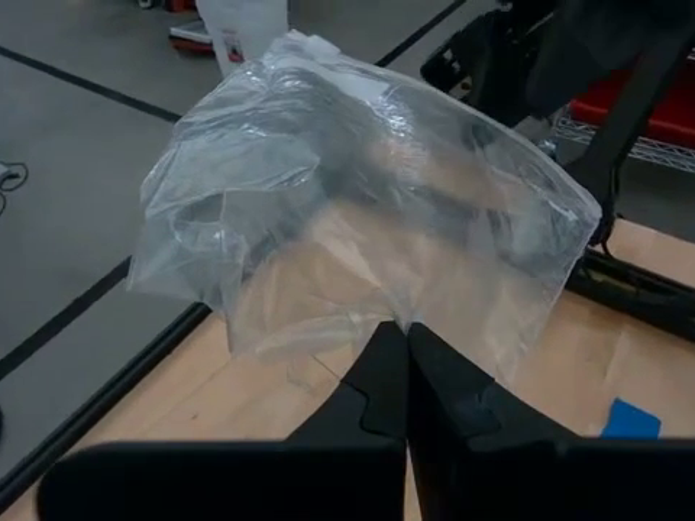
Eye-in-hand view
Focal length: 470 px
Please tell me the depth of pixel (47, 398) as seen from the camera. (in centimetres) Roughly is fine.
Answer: 144
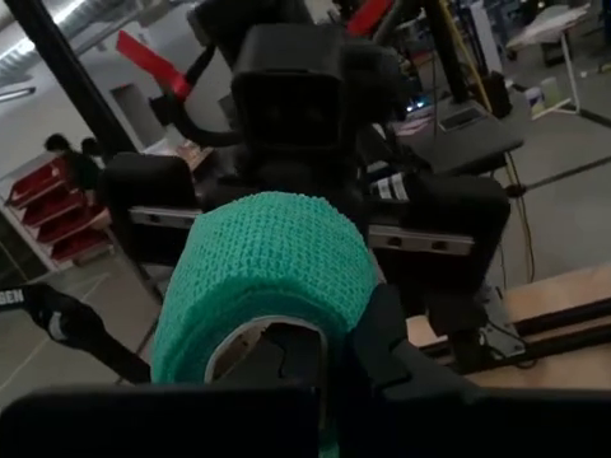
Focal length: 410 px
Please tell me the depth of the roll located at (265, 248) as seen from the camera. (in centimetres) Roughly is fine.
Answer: 9
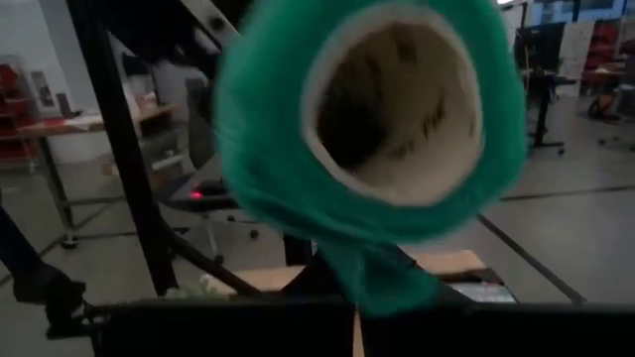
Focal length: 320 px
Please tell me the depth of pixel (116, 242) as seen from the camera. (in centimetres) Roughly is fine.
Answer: 269
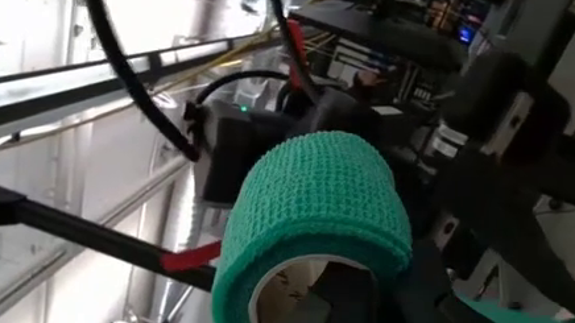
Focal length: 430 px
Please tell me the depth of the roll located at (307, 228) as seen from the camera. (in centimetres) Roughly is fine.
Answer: 9
